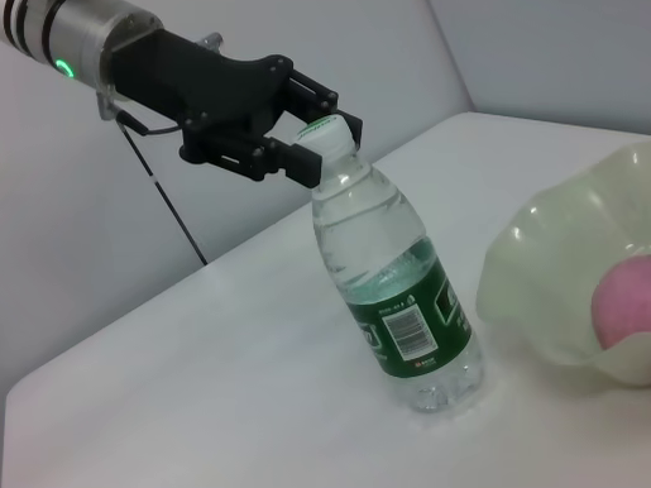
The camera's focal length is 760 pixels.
how far apart the surface at <516, 474> and the surface at <573, 115>
(A) 275 mm (B) 102 mm (C) 453 mm (D) 167 mm
-> C
In this photo, does the surface at <491, 483> lie less than 230 mm from the point the shot was taken from?
(A) Yes (B) No
-> B
Is the surface at <516, 474> less than 200 mm away from where the picture was taken?
(A) No (B) Yes
-> A
